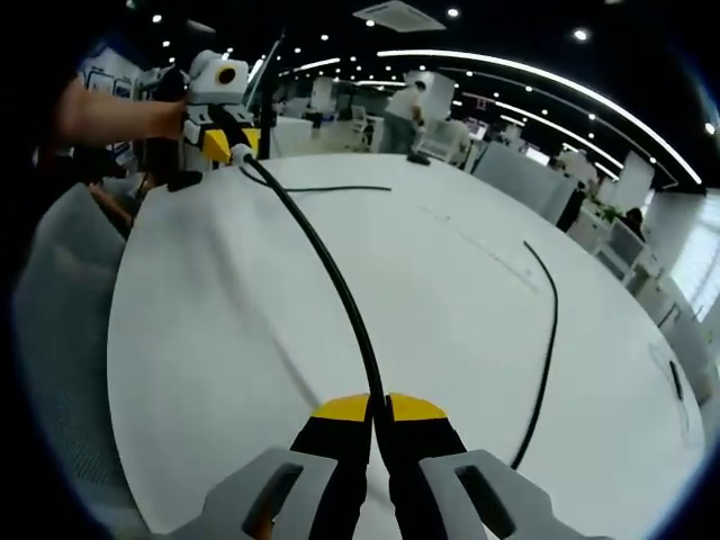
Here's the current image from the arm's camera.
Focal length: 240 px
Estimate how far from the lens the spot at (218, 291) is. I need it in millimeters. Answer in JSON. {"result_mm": 223}
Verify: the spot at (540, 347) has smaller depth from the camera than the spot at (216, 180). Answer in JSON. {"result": true}
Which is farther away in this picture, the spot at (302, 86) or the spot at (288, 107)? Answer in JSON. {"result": "spot at (302, 86)"}
